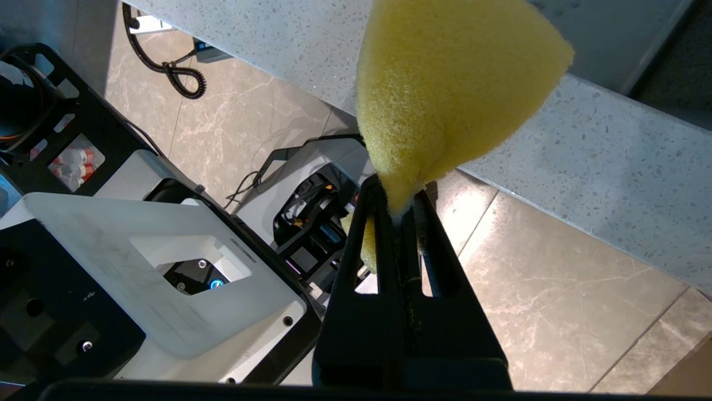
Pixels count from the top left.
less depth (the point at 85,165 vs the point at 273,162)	The point at 85,165
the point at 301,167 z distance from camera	114 centimetres
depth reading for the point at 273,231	122 centimetres
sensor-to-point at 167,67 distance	153 centimetres
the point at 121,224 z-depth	27 centimetres
